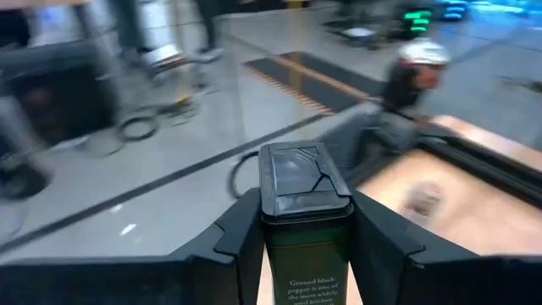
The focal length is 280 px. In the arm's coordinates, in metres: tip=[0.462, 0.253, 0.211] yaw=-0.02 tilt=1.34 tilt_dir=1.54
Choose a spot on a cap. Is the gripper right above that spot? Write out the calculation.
Cap: at (301, 180)
Where the gripper would land: (298, 202)
Gap right in the picture ~ -0.001 m
Gap up in the picture ~ -0.004 m
Picture right, in the arm's axes = (cos(yaw), sin(yaw)) = (cos(-0.02), sin(-0.02)) = (1.000, -0.020)
Picture up, in the arm's axes = (-sin(yaw), cos(yaw)) = (0.020, 1.000)
Move = gap right * picture right + gap up * picture up = -0.001 * (1.000, -0.020) + (-0.004) * (0.020, 1.000) = (-0.001, -0.004) m
New position = tip + move = (0.462, 0.253) + (-0.001, -0.004) = (0.461, 0.249) m
Distance to move = sqrt((-0.001)**2 + (-0.004)**2) = 0.004 m
Lined up (within 0.02 m)? 0.004 < 0.02, so yes
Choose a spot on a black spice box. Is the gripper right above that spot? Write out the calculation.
Black spice box: at (305, 213)
Where the gripper would land: (298, 202)
Gap right in the picture ~ -0.001 m
Gap up in the picture ~ -0.019 m
Picture right, in the arm's axes = (cos(yaw), sin(yaw)) = (cos(-0.02), sin(-0.02)) = (1.000, -0.020)
Picture up, in the arm's axes = (-sin(yaw), cos(yaw)) = (0.020, 1.000)
Move = gap right * picture right + gap up * picture up = -0.001 * (1.000, -0.020) + (-0.019) * (0.020, 1.000) = (-0.001, -0.019) m
New position = tip + move = (0.462, 0.253) + (-0.001, -0.019) = (0.461, 0.234) m
Distance to move = sqrt((-0.001)**2 + (-0.019)**2) = 0.019 m
Lined up (within 0.02 m)? 0.019 < 0.02, so yes
